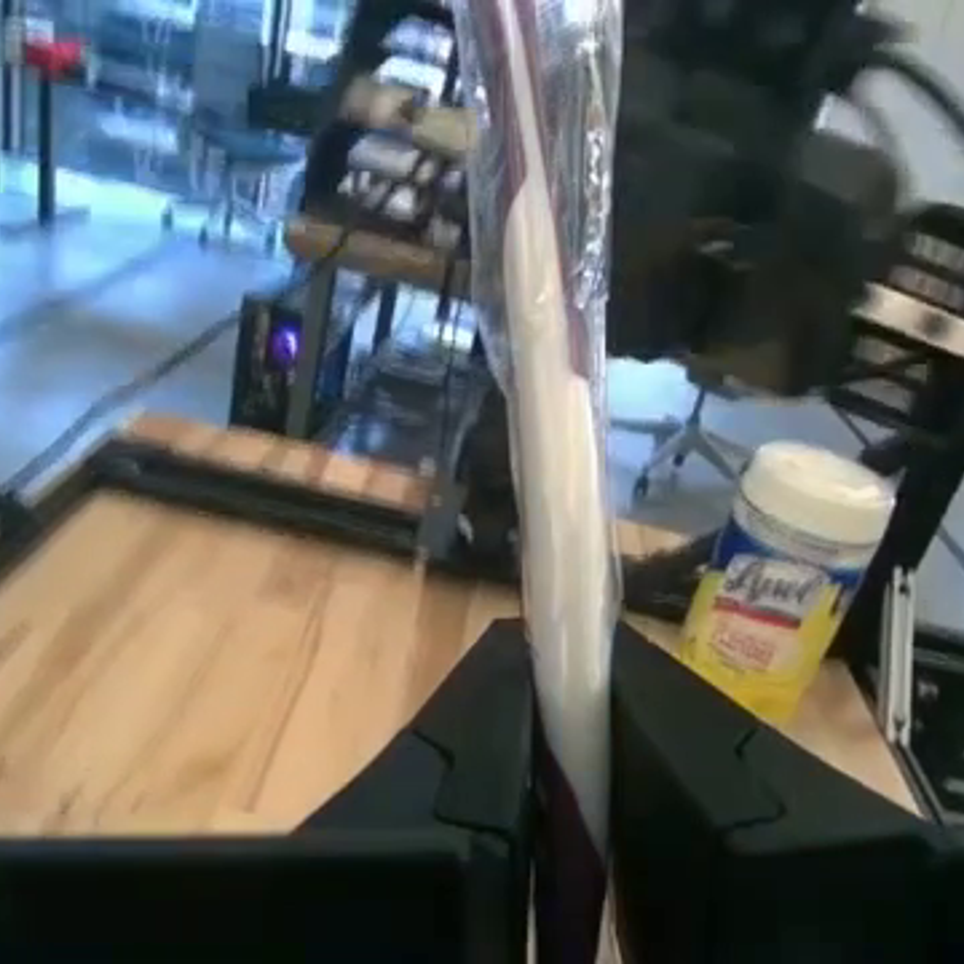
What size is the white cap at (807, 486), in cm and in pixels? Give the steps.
Actual size ≈ 10.4 cm
Edge pixels: (750, 461), (887, 522)
Size in the image = √((887 − 750)² + (522 − 461)²) = 150 px
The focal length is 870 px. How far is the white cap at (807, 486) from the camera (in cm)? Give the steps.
Depth = focal length × actual size / size in the image = 870 × 10.4 / 150 = 60.3 cm
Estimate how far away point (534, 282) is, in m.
0.094
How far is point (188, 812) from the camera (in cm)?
50.6
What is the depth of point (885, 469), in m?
0.740
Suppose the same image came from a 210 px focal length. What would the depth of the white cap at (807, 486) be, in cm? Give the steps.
Depth = focal length × actual size / size in the image = 210 × 10.4 / 150 = 14.6 cm
